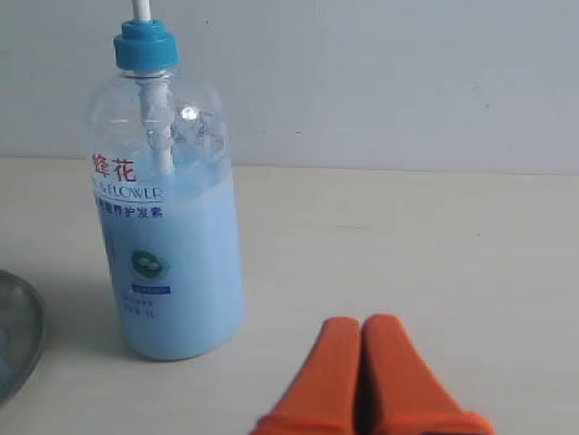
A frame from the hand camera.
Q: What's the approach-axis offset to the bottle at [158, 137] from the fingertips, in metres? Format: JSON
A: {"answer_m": 0.250}
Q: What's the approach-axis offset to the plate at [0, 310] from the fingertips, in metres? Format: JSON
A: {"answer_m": 0.312}
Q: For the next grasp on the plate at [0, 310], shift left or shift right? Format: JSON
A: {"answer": "left"}
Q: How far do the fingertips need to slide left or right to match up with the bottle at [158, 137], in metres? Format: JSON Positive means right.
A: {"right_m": -0.113}
